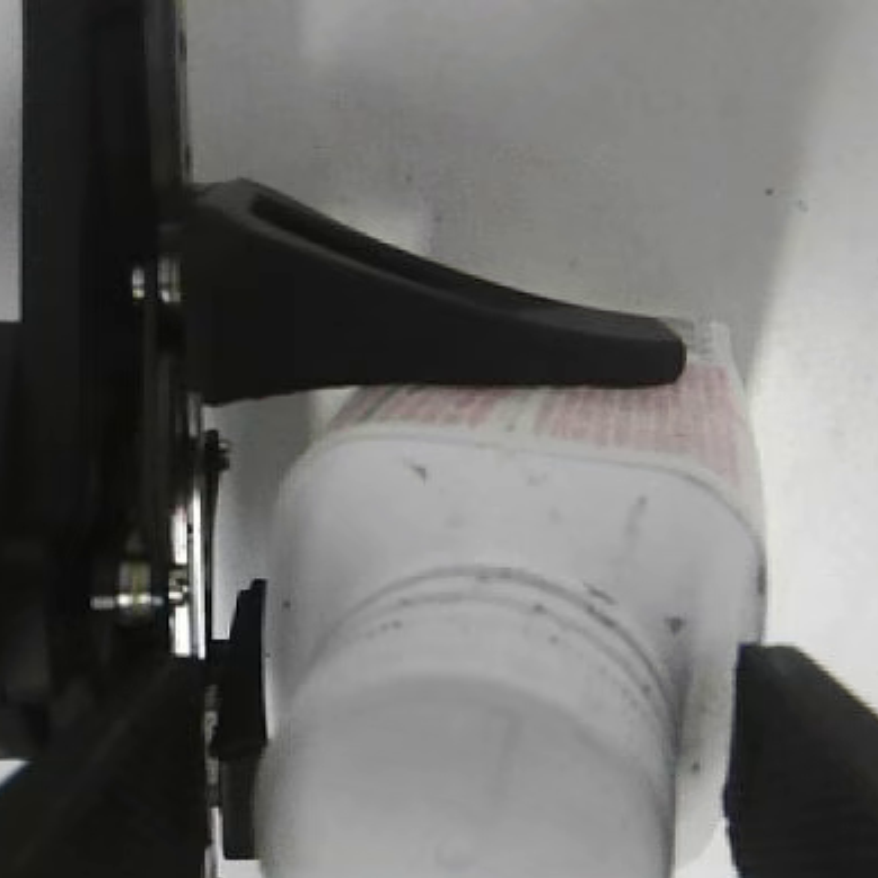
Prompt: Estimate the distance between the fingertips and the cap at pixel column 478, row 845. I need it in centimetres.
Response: 2.5

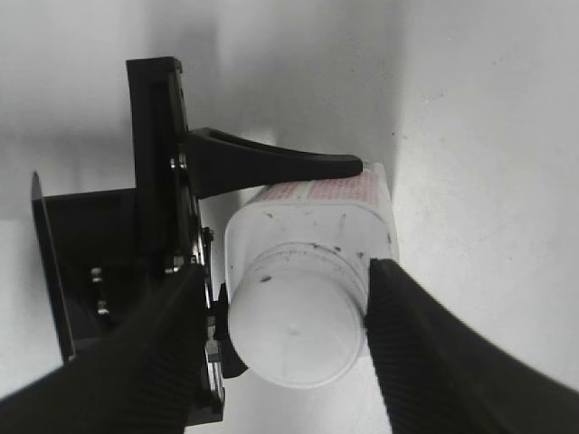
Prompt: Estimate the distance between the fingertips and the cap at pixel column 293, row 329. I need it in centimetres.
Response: 0.9

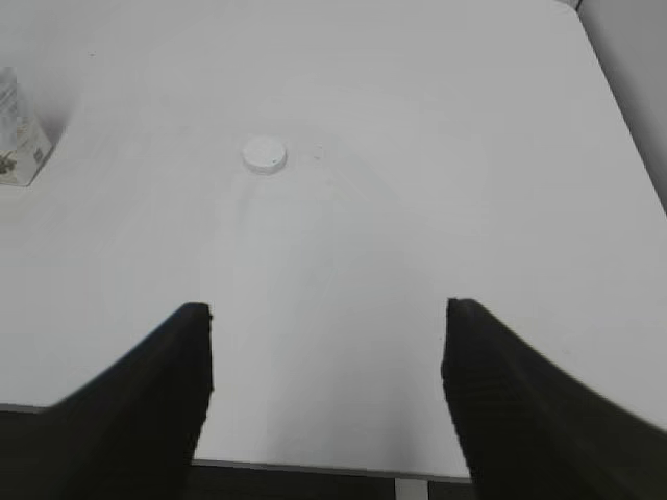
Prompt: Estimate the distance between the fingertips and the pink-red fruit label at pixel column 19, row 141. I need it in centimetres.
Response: 40.1

